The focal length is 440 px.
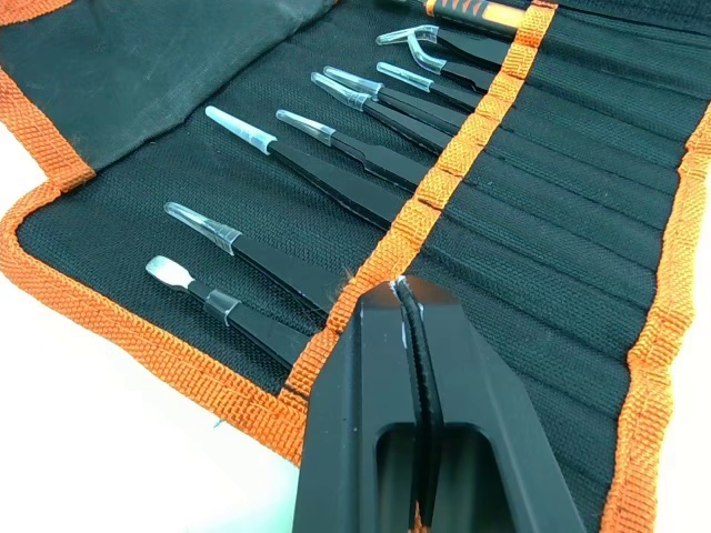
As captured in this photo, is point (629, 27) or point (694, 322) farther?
point (629, 27)

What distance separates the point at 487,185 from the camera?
0.130 m

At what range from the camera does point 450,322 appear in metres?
0.075

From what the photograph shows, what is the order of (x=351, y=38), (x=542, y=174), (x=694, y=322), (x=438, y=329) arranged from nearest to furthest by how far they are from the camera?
1. (x=438, y=329)
2. (x=694, y=322)
3. (x=542, y=174)
4. (x=351, y=38)

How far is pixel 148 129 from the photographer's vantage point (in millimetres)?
137

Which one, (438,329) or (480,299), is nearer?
(438,329)

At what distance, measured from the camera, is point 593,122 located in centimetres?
14.7

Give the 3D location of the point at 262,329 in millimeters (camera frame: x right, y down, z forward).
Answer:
(-22, 16, 103)

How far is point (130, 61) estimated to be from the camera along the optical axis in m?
0.140

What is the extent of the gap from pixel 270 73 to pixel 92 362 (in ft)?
0.375

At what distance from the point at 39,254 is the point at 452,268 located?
0.108m

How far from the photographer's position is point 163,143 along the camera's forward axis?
13.7 centimetres

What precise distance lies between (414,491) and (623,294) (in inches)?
3.18

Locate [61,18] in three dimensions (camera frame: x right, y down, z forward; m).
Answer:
(-0.090, -0.075, 0.132)

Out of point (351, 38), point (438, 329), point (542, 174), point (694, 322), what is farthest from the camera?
point (351, 38)

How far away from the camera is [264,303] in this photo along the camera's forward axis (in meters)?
0.109

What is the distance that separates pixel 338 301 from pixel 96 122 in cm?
9.3

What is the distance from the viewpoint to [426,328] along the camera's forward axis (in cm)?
7.3

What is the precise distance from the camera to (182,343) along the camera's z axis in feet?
0.336

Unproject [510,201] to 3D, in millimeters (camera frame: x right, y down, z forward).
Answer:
(45, -18, 127)

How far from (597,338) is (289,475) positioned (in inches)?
3.05

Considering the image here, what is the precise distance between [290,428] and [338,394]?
36 millimetres
